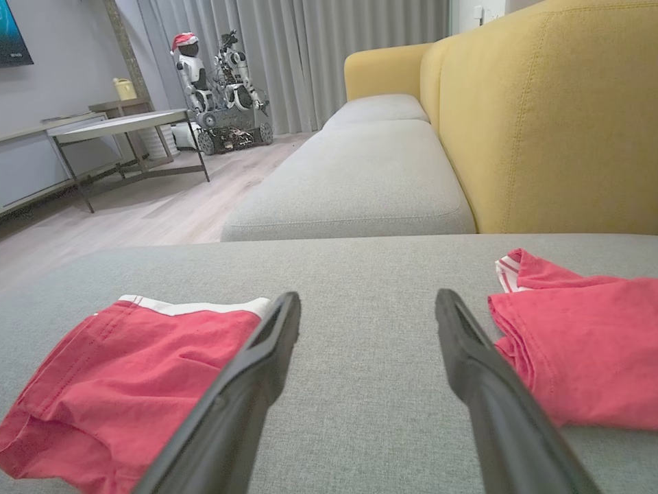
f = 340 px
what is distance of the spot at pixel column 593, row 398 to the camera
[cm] 19.6 centimeters
